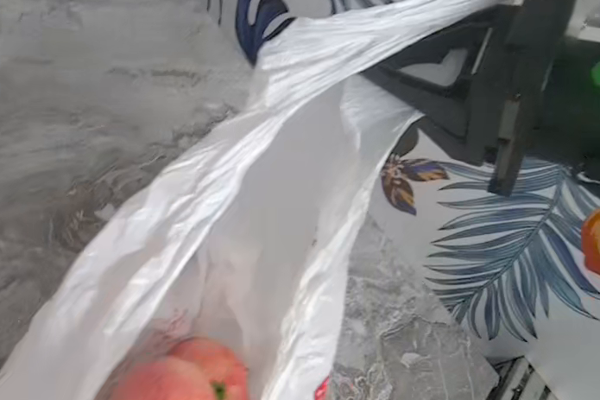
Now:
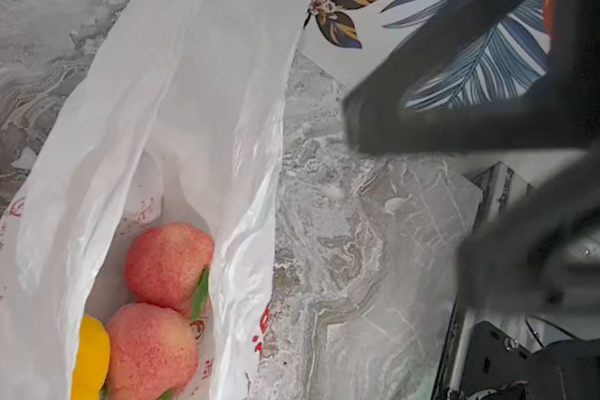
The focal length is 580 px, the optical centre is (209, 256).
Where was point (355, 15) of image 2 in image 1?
[415, 185]
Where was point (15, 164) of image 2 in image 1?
[97, 213]
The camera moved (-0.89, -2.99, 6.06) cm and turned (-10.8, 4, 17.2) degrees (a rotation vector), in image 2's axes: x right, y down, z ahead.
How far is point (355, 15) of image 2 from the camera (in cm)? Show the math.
Same point in image 1: (415, 185)
Lens distortion: small, but non-square pixels can throw off triangulation
Depth ≈ 62.9 cm
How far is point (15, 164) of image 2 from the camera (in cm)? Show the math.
Same point in image 1: (97, 213)
Lens distortion: small, but non-square pixels can throw off triangulation
Depth ≈ 45.6 cm
